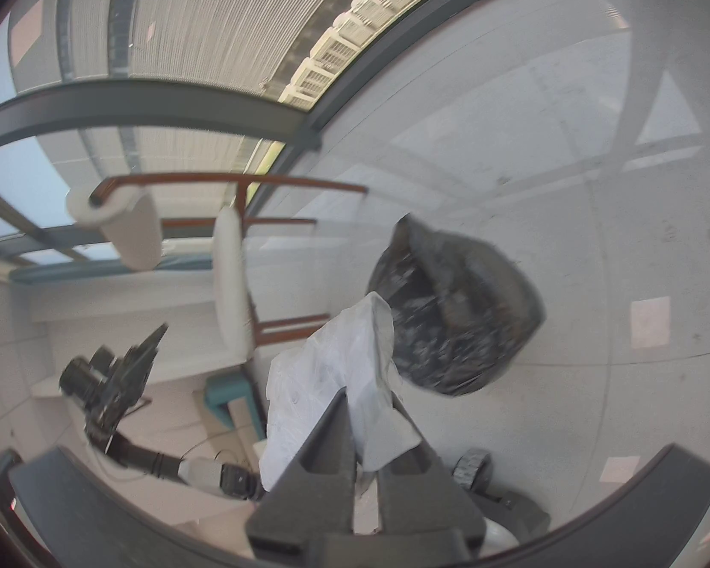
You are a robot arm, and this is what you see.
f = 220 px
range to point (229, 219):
425 mm.
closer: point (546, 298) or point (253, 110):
Point (546, 298).
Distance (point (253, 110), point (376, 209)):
595 mm.
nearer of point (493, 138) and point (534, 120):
Point (534, 120).
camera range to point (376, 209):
640 mm.
